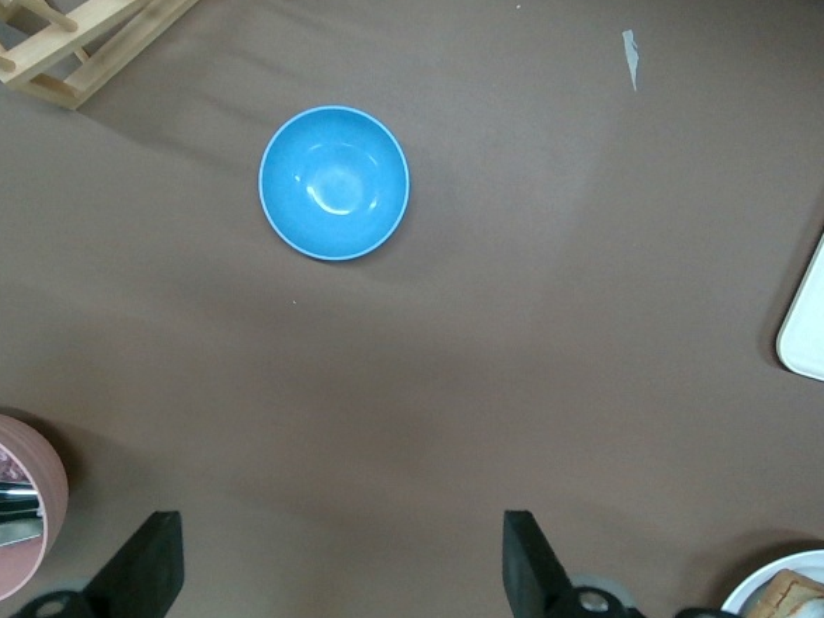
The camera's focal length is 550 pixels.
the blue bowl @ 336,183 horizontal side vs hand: left
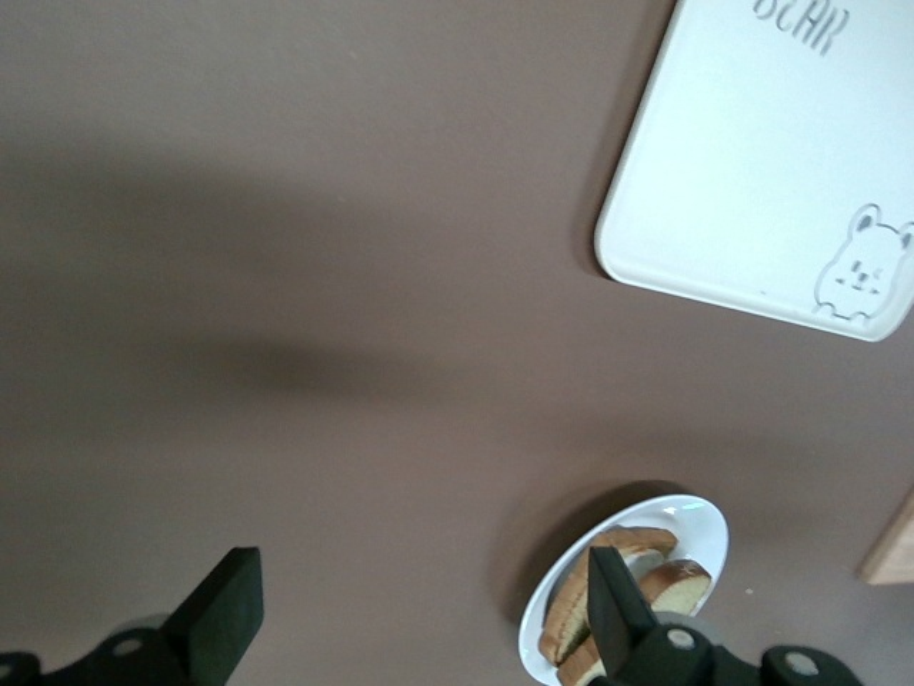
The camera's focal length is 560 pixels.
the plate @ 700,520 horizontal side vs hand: right
